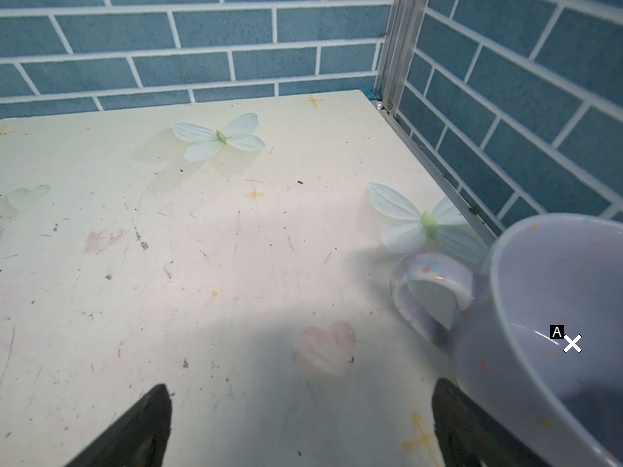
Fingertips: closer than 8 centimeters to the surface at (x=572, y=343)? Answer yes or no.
No.
